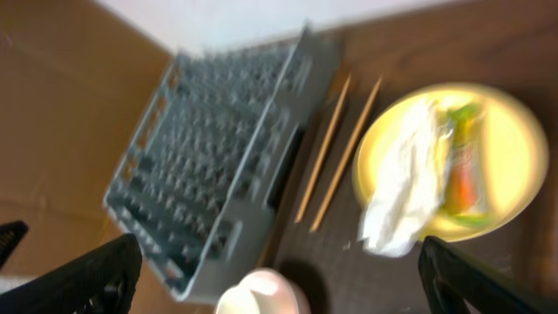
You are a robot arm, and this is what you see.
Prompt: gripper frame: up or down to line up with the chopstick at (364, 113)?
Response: Down.

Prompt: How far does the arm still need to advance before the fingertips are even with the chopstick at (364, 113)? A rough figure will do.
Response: 33 centimeters.

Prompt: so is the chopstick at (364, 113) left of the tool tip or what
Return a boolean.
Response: False

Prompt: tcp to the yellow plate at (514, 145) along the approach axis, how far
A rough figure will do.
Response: 19 centimeters.

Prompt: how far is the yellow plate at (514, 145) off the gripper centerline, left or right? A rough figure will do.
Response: Right: 24 centimeters.

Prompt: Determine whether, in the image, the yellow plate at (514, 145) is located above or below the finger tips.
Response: Above.

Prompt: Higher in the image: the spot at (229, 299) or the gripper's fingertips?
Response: The gripper's fingertips.

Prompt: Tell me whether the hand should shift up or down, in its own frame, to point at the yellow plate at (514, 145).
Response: Down.

